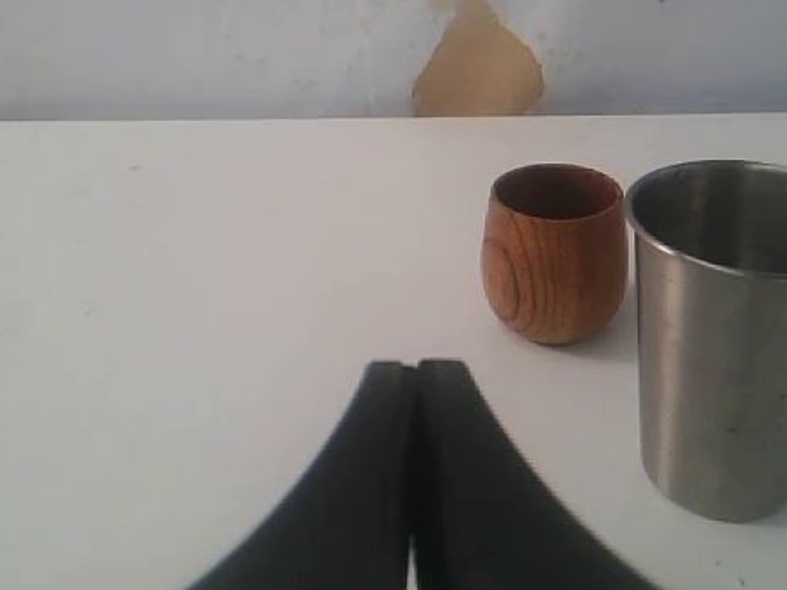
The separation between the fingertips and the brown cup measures 295 mm.
